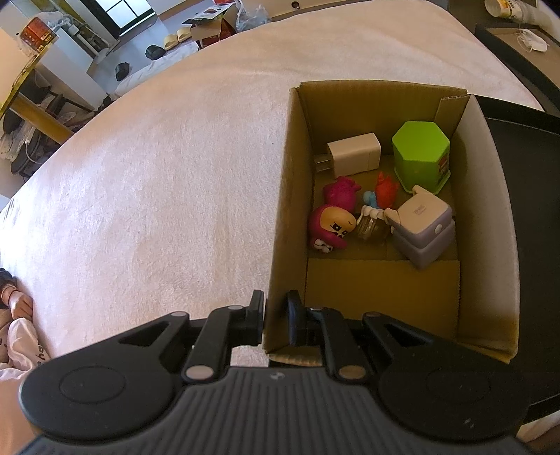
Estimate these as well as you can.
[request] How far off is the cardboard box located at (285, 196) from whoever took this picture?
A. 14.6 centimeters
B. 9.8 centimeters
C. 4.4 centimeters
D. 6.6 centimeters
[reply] A.
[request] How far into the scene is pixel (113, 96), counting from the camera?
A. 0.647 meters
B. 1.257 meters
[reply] B.
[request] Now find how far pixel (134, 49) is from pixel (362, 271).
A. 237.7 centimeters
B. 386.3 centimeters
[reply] A.
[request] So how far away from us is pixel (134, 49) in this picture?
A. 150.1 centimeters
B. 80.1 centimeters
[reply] A.
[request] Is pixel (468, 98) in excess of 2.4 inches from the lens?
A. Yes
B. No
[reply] A.
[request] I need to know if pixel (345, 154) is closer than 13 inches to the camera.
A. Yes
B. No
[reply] A.
